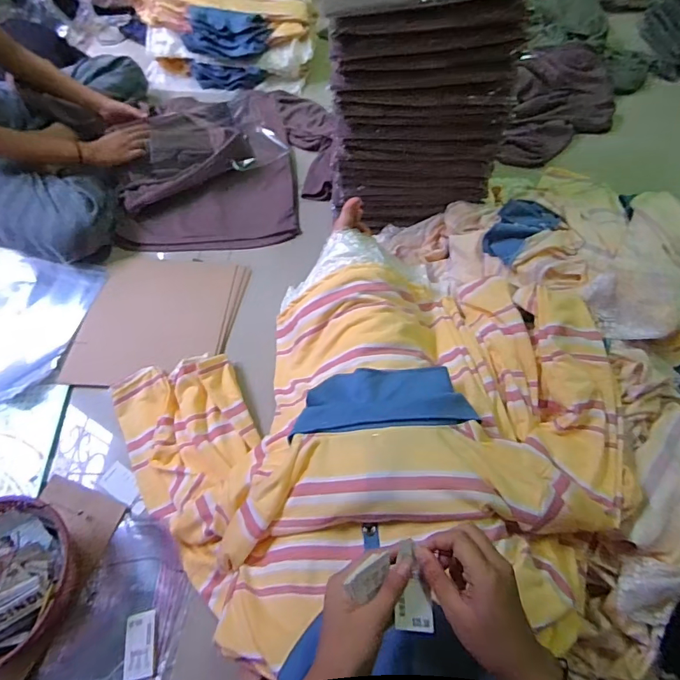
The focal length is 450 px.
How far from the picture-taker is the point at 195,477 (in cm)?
65.7

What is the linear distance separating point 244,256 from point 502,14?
59.3 cm

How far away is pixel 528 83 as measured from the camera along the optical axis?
3.488ft

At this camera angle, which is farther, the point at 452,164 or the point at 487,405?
the point at 452,164

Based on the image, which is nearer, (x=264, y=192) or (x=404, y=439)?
(x=404, y=439)

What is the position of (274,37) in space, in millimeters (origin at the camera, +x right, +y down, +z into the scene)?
(-168, -782, 1144)

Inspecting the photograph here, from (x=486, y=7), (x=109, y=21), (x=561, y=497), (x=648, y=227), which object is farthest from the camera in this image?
(x=109, y=21)

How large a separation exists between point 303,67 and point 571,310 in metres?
0.956

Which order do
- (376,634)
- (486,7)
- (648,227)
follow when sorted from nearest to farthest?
(376,634) → (486,7) → (648,227)

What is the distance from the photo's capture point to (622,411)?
24.21 inches

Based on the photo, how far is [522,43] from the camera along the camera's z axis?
61.5 cm

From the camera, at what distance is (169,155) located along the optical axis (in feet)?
3.231

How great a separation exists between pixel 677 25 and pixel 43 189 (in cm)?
162.1

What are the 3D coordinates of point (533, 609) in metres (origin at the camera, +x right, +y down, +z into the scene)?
(0.196, 0.272, 0.465)

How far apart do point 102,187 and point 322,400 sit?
74.1 centimetres

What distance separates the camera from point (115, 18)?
1411 millimetres

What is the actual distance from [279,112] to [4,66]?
0.605 m

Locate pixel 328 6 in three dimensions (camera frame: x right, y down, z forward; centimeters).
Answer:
(-1.5, -44.4, 58.7)

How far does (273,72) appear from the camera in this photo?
1.176 metres

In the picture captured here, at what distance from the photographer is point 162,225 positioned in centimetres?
94.3

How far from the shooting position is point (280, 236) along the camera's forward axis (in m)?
0.936

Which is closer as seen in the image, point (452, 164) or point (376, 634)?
point (376, 634)

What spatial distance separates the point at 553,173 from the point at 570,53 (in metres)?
0.345
